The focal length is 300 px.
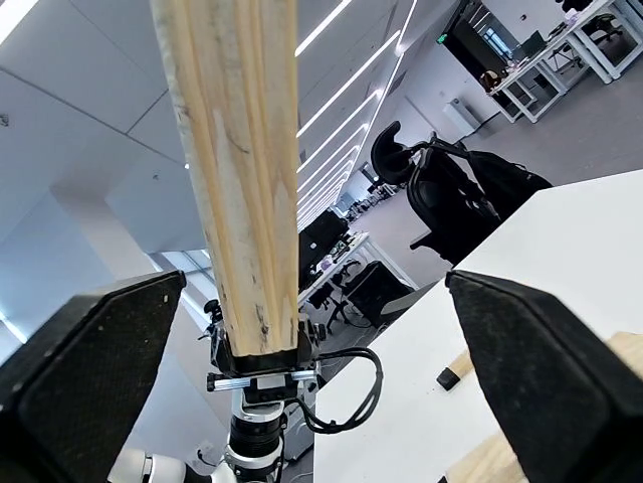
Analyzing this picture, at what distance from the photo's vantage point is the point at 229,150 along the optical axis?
0.356 ft

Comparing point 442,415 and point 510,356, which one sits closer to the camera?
point 510,356

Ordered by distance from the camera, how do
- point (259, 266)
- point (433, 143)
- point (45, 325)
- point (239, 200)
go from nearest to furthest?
1. point (45, 325)
2. point (239, 200)
3. point (259, 266)
4. point (433, 143)

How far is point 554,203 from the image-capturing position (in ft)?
1.954

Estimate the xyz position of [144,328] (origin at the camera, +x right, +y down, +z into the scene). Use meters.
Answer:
(-0.045, 0.017, 0.079)

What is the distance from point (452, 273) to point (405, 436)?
40.5 cm

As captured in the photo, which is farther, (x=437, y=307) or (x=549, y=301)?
(x=437, y=307)

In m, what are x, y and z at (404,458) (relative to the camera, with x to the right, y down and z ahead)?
(0.109, 0.250, 0.388)

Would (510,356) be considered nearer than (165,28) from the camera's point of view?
Yes

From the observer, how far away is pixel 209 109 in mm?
97

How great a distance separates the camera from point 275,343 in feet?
0.640

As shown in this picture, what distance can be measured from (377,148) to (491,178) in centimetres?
34.1

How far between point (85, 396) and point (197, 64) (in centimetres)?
9.1

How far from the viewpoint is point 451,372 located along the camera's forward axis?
419mm

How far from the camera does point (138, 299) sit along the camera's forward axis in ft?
0.253

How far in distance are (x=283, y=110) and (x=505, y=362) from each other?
99 millimetres

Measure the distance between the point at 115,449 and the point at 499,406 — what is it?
0.295ft

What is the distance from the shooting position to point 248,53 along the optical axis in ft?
0.303

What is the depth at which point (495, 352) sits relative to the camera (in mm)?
73

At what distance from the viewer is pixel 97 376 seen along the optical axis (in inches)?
2.41

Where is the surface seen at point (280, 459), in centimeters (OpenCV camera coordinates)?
(-4.4, 23.4, 36.0)

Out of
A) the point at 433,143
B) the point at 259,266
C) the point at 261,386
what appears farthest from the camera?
the point at 433,143

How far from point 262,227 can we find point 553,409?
4.48 inches
